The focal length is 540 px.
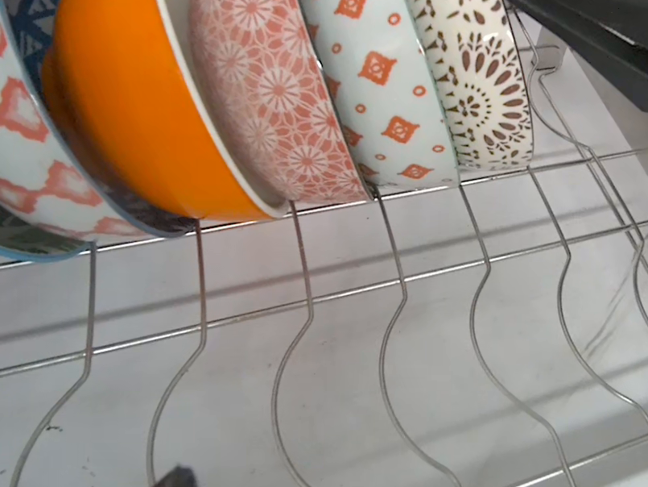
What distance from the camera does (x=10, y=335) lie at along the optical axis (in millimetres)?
276

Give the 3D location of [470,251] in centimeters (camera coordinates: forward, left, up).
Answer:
(27.7, -7.7, -0.4)

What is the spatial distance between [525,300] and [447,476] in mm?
86

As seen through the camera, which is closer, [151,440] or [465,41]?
[465,41]

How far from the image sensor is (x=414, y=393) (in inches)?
9.63

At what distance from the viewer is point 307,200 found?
0.226 m

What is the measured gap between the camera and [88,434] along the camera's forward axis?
0.251m

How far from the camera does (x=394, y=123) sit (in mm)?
193

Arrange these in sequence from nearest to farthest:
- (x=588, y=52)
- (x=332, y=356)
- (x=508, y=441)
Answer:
(x=588, y=52) < (x=508, y=441) < (x=332, y=356)

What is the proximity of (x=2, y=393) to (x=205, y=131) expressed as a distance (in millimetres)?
146

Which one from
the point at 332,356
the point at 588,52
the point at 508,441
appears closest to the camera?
the point at 588,52

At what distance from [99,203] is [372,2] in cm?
10.6

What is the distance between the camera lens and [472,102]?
7.82 inches

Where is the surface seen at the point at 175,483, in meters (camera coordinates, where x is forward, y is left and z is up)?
(0.102, 0.022, -0.036)

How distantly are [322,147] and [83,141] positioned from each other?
0.077 m

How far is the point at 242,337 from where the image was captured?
26.6cm

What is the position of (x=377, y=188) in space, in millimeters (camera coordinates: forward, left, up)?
(234, -24, 22)

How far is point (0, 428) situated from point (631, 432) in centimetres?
25.7

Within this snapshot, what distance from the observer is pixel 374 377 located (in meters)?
0.251

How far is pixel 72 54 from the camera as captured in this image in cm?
19.7

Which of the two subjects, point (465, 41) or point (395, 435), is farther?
point (395, 435)

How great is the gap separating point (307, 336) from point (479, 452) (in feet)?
0.296
